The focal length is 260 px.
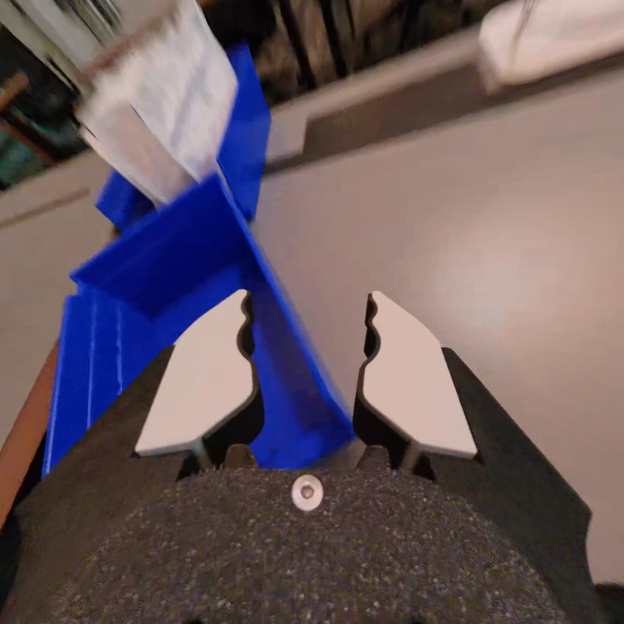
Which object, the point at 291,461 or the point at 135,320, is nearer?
the point at 291,461

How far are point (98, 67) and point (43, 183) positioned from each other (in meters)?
1.244

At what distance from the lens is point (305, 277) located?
308 mm

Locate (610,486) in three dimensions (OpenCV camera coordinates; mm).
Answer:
(177, 103, 155)

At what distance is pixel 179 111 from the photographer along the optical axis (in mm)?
317

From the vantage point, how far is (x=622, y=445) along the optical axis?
0.160 meters

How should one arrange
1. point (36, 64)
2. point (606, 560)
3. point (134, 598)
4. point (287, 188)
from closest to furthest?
1. point (134, 598)
2. point (606, 560)
3. point (287, 188)
4. point (36, 64)

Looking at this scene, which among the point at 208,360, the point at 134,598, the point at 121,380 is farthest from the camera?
the point at 121,380

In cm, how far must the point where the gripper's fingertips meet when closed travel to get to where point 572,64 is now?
42.9

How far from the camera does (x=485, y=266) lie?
0.776 feet

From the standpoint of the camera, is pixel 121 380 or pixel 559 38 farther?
pixel 559 38

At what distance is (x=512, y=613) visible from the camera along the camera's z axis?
37 mm

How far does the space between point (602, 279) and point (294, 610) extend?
285mm

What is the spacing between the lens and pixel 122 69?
1.241ft

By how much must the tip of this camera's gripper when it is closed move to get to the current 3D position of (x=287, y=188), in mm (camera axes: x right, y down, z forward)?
(-35, -175, 248)

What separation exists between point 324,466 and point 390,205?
0.281m

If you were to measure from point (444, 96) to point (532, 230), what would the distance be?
9.77 inches

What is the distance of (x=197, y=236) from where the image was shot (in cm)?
33.0

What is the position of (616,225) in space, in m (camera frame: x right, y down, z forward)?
(0.246, -0.070, 0.212)

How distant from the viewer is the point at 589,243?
0.214 metres

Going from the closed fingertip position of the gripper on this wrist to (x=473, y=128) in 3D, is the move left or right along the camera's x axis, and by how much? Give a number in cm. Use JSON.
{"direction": "right", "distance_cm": 19.2}

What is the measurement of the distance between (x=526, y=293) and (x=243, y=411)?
0.247m

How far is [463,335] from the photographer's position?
21.9 centimetres

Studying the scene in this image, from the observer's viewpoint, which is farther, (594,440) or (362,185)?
(362,185)

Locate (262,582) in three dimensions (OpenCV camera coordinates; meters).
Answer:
(-0.007, 0.040, 0.039)

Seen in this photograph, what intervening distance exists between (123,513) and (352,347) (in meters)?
0.215

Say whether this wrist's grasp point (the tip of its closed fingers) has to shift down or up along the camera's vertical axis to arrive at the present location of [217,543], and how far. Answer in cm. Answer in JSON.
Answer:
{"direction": "down", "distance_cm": 4.7}
